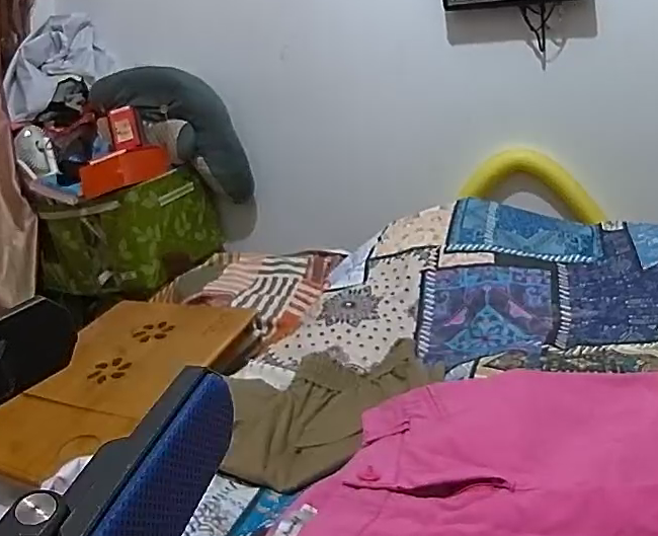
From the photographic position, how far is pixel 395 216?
1.944 meters

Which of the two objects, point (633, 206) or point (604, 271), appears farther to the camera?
point (633, 206)

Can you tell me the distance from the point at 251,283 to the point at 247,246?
865mm

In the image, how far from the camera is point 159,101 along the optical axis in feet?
6.170

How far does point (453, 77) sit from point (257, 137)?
2.225ft

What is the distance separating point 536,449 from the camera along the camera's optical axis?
1.628 feet

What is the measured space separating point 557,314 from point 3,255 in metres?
1.698

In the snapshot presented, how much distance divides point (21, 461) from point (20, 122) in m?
1.550

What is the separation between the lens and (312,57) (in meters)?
1.858

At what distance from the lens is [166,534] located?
0.096m

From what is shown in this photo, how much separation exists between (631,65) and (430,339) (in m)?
1.121

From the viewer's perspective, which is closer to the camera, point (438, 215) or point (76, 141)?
point (438, 215)

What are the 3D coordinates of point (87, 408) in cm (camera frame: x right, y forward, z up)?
(-37.3, 88.4, -21.3)

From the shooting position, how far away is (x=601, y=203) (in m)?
1.675

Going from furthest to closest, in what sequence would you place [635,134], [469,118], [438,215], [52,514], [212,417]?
[469,118] → [635,134] → [438,215] → [212,417] → [52,514]

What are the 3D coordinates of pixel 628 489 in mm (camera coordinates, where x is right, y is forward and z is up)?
(209, 401, -169)

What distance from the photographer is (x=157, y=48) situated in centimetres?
206.5

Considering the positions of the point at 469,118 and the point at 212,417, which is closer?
the point at 212,417

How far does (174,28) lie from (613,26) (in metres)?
1.431

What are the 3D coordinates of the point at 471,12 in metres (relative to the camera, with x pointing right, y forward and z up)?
(0.379, 1.621, 0.716)

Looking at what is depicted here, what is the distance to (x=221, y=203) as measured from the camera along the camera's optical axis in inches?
85.13

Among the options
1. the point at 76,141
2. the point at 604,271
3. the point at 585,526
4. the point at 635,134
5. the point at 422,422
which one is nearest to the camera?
the point at 585,526

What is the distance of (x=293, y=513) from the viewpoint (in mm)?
467
